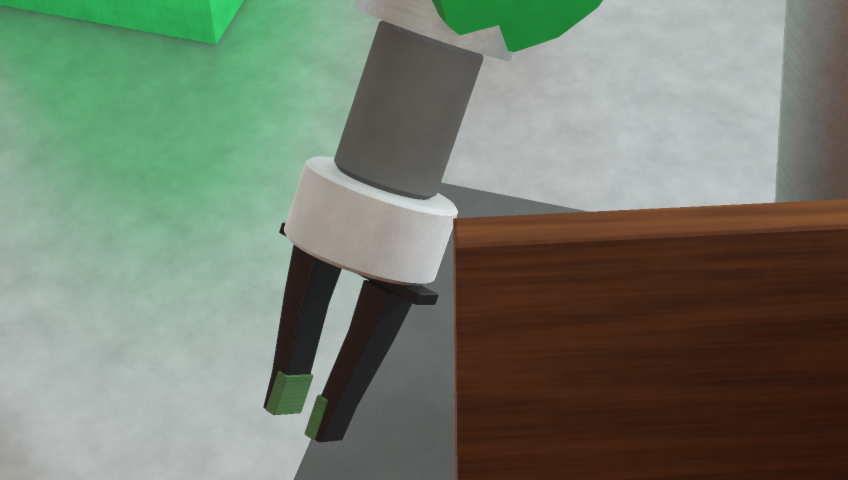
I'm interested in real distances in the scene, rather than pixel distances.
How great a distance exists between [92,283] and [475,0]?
1.772 metres

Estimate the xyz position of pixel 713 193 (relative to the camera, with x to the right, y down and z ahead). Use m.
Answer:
(0.475, -0.076, 2.455)

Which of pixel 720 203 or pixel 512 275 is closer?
pixel 512 275

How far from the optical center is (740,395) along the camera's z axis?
570mm

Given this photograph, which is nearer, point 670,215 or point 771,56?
point 670,215

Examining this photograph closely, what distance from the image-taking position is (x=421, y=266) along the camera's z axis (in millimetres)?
712

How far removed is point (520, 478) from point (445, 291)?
20.52 inches

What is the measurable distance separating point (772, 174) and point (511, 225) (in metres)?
2.052

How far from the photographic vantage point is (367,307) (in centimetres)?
71.8

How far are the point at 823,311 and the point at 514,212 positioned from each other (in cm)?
64.6

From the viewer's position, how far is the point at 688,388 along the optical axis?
1.855 feet

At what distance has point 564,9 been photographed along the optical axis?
69.8 cm

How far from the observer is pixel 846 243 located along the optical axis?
51.1 centimetres

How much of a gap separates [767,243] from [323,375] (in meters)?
1.733

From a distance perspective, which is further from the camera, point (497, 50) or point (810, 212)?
point (497, 50)

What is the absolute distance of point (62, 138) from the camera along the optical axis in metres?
2.580

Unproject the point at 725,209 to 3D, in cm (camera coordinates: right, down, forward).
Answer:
(10.3, -1.0, 51.1)

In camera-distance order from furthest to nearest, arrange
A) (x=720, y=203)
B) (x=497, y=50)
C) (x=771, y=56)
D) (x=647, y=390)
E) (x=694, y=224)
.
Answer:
1. (x=771, y=56)
2. (x=720, y=203)
3. (x=497, y=50)
4. (x=647, y=390)
5. (x=694, y=224)

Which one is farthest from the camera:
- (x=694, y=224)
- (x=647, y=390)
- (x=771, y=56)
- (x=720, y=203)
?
(x=771, y=56)

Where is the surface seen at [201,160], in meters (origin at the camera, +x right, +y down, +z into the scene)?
(-0.377, -0.135, 2.535)

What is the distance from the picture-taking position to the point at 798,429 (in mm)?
588

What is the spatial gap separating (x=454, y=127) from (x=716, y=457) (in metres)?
0.208

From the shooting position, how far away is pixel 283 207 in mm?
2453
